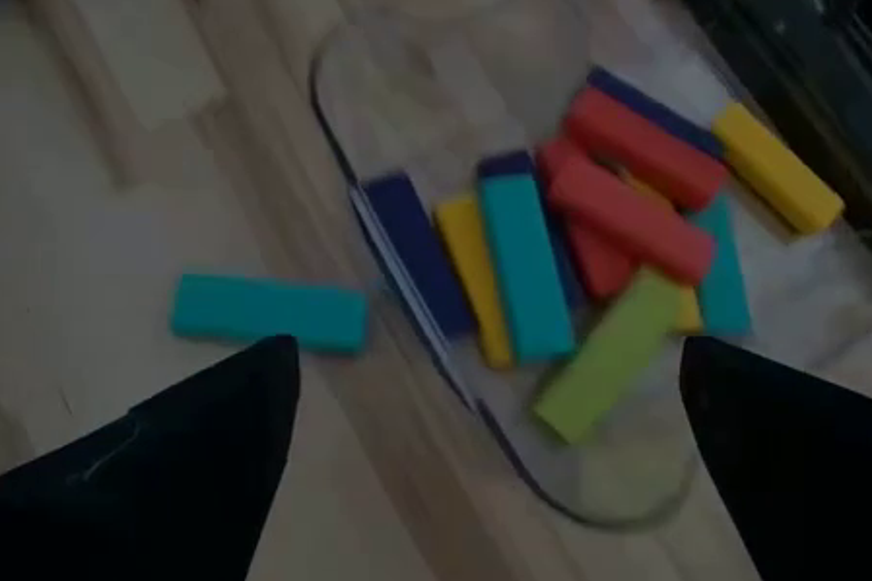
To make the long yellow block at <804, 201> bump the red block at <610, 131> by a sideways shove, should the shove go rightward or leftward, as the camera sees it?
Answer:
leftward
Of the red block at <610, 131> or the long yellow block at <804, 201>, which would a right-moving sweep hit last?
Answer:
the long yellow block
